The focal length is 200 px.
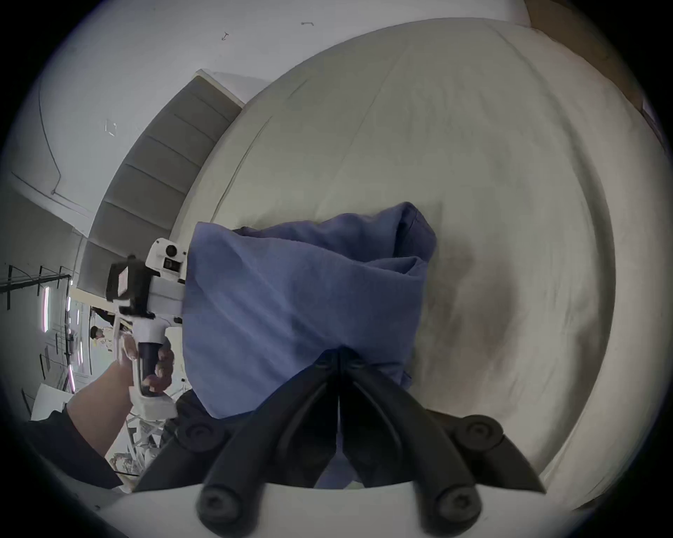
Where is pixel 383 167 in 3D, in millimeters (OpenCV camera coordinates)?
(37, -81, 142)

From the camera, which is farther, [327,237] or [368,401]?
[327,237]

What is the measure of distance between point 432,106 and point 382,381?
0.732 ft

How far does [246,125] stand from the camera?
458mm

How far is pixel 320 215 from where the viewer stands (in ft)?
0.52

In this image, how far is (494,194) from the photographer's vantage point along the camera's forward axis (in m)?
0.09

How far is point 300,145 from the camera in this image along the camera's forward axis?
220mm

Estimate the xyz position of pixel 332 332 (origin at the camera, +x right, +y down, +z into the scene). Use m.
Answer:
(-0.002, 0.034, 0.105)

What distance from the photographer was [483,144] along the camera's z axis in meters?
0.10

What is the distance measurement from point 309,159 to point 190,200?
563 mm

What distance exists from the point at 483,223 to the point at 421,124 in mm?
110

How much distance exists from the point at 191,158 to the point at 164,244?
2.518 ft

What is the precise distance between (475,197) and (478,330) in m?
0.08

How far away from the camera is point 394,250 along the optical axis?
0.12m

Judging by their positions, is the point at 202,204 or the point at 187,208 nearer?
the point at 202,204

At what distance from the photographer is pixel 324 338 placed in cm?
10.8

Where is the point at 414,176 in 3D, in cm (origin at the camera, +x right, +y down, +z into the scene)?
(5.6, -6.6, 12.5)

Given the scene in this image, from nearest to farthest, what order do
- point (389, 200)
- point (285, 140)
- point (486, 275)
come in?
1. point (486, 275)
2. point (389, 200)
3. point (285, 140)

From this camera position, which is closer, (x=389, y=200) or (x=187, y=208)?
(x=389, y=200)

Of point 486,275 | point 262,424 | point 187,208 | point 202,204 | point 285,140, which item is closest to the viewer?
point 262,424

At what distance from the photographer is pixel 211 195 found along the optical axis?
0.37m

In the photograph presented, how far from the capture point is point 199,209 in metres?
0.40
